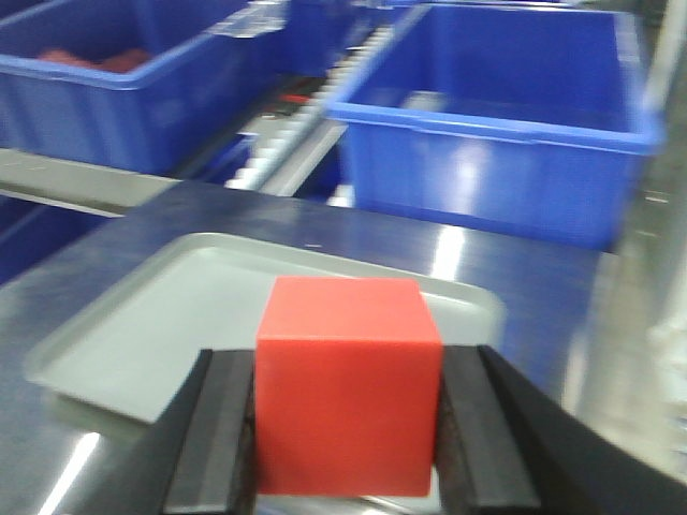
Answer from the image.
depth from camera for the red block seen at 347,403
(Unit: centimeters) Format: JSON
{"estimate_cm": 10.0}
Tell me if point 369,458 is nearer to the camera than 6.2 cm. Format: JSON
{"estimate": false}
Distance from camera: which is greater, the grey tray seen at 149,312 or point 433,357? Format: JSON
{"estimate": "grey tray seen at 149,312"}
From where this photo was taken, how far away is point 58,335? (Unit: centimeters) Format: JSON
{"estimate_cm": 46.0}
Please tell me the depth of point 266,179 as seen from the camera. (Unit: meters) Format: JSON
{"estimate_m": 0.743}
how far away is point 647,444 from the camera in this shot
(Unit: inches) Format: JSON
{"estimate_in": 15.6}
